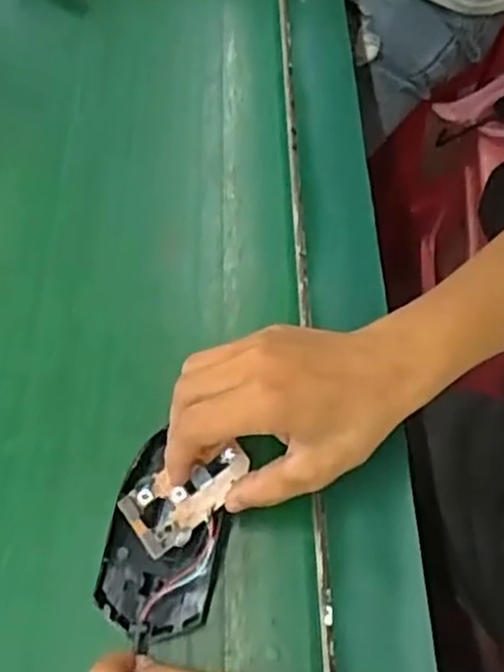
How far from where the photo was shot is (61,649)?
1.352ft

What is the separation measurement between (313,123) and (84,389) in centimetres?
25.7

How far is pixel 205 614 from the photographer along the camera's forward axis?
401mm

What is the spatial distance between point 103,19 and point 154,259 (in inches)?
10.44

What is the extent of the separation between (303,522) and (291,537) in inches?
0.41

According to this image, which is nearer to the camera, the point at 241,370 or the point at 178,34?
the point at 241,370

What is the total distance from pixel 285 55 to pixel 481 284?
0.974ft

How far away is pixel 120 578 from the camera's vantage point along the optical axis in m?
0.410

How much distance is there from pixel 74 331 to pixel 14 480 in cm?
9.8

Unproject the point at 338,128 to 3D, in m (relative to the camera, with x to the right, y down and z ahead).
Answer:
(0.064, -0.155, 0.511)

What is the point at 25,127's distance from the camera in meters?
0.580

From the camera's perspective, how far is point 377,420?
360 millimetres

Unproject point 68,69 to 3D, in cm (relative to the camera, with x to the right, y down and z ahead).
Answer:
(-15.9, -23.0, 60.0)

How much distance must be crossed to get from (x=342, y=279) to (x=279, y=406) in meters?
0.157

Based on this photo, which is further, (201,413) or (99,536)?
(99,536)

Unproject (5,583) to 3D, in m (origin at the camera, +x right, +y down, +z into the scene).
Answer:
(-0.137, 0.136, 0.430)

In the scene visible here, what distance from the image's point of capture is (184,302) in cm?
48.1

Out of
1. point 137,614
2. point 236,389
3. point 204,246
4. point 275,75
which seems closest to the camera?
point 236,389

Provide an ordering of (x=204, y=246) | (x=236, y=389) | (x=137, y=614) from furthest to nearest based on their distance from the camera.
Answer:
(x=204, y=246), (x=137, y=614), (x=236, y=389)

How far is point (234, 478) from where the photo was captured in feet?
1.300

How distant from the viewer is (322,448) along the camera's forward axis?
14.10 inches

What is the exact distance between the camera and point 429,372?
365 mm
